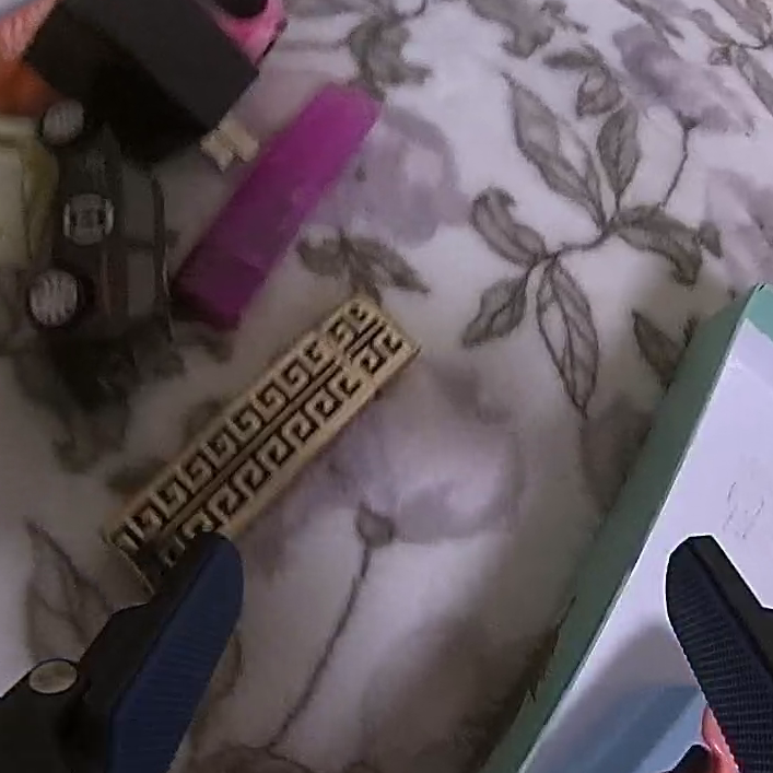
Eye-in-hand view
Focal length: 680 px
Operator: The gold patterned lighter lands on which side, left or right, if the image is flipped side-to-side?
Robot: right
Operator: Suppose the picture is shown in a mirror. Does the gold patterned lighter then appear on the right?
Robot: yes
